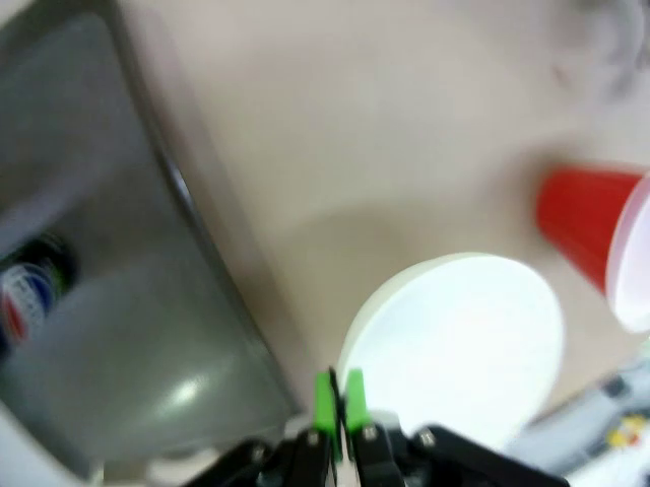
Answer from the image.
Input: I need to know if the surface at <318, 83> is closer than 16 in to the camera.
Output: yes
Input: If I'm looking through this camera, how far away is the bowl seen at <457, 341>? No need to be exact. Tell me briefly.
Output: Around 6 in.
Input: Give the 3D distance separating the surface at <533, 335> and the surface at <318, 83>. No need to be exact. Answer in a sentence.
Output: My estimate is 7 in.
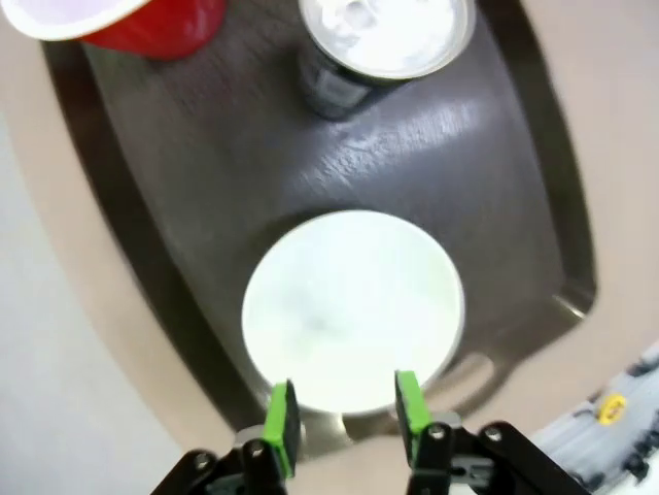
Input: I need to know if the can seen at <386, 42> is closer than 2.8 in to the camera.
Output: no
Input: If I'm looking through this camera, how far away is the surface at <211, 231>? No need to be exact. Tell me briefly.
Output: Around 9 in.
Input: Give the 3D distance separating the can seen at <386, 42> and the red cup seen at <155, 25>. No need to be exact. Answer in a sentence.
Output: My estimate is 4 in.
